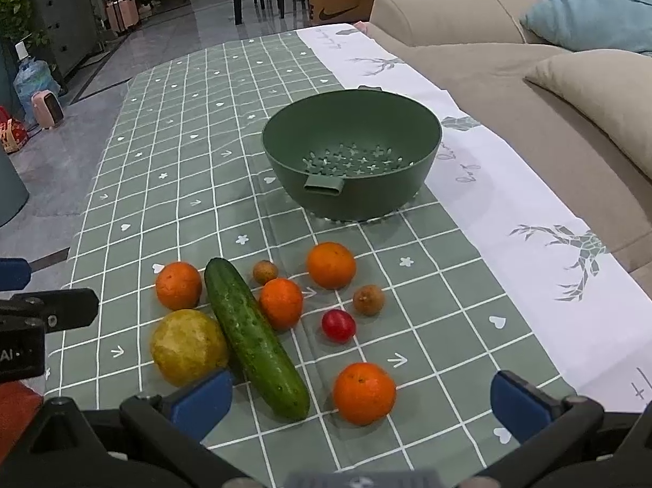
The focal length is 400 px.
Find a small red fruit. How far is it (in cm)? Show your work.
Pixel: (338, 324)
Endpoints: (325, 313), (351, 339)
Span in pixels = √((351 - 325)² + (339 - 313)²) = 37 px
Actual span ≈ 3.0 cm
Distance from the camera = focal length × actual span / span in pixels = 400 × 3.0 / 37 = 32.4 cm
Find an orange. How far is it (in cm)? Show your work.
Pixel: (363, 392)
Endpoints: (338, 413), (388, 374)
Span in pixels = √((388 - 338)² + (413 - 374)²) = 63 px
Actual span ≈ 4.5 cm
Distance from the camera = focal length × actual span / span in pixels = 400 × 4.5 / 63 = 28.6 cm
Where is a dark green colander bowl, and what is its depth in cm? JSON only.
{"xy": [288, 130], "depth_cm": 45.3}
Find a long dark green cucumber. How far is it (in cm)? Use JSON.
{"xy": [256, 339], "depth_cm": 28.8}
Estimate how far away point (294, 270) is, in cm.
38.8
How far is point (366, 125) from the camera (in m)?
0.494
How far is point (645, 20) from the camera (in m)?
0.623
